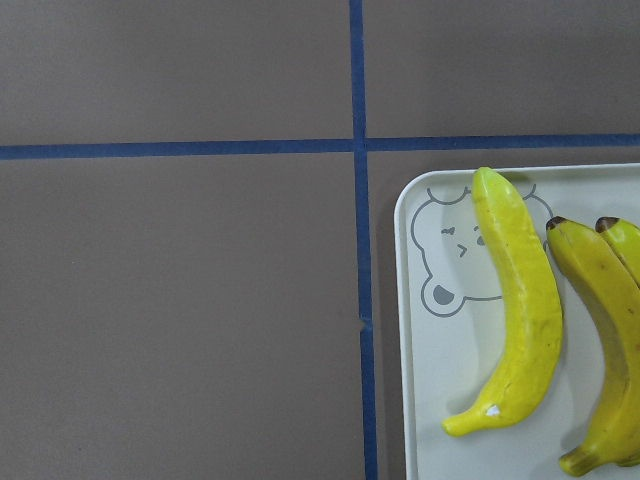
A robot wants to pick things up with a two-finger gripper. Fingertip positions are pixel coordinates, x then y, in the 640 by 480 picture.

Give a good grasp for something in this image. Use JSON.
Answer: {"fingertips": [[478, 299], [566, 337]]}

